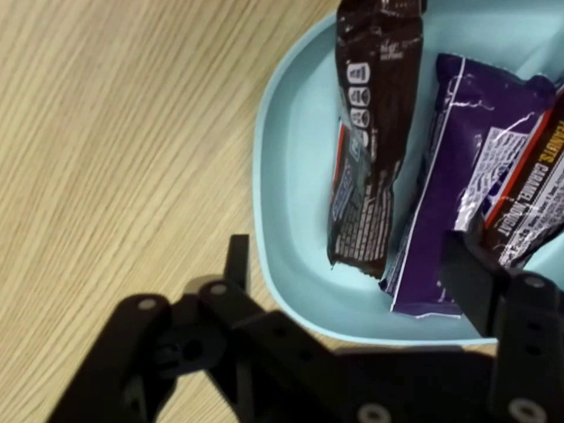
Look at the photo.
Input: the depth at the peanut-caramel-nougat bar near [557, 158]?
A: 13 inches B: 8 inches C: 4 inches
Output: B: 8 inches
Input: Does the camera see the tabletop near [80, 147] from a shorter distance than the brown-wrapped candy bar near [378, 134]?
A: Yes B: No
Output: B: No
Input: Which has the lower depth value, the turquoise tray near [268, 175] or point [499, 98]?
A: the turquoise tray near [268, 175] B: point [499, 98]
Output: B: point [499, 98]
